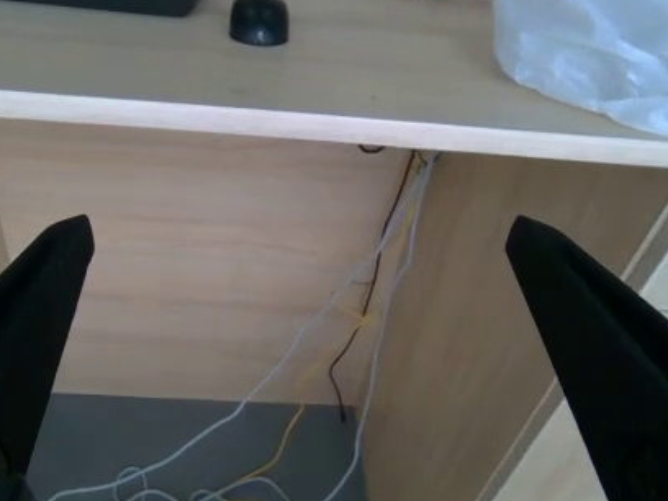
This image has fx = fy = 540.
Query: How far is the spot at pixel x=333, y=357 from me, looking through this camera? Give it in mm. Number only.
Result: 1123
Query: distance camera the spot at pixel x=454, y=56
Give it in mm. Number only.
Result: 471
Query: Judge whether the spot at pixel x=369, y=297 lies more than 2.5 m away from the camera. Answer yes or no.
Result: no
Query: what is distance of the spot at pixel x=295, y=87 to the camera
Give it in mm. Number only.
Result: 368
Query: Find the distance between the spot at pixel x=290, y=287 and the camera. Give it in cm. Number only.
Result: 101.4
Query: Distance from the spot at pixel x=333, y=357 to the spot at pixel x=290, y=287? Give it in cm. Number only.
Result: 20.6
